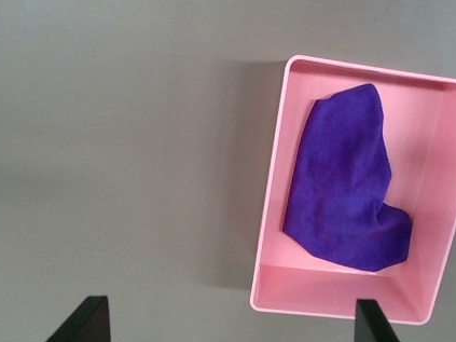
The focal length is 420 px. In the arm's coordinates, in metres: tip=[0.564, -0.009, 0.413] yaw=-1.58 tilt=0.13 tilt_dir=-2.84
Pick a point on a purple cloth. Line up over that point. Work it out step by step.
Purple cloth: pixel (340, 218)
Going straight down, the gripper lands at: (240, 127)
Gap right in the picture ≈ 0.134 m
Gap up in the picture ≈ -0.126 m
Picture right, in the arm's axes = (cos(yaw), sin(yaw)) = (cos(-1.58), sin(-1.58)) = (-0.009, -1.000)
Picture up, in the arm's axes = (-sin(yaw), cos(yaw)) = (1.000, -0.009)
Move = gap right × picture right + gap up × picture up = 0.134 × (-0.009, -1.000) + (-0.126) × (1.000, -0.009) = (-0.127, -0.133) m
Goal = tip + move = (0.564, -0.009) + (-0.127, -0.133) = (0.437, -0.142) m
Length of the move = √((-0.127)² + (-0.133)²) = 0.184 m
Already lined up (within 0.02 m)? 0.184 ≥ 0.02, so no
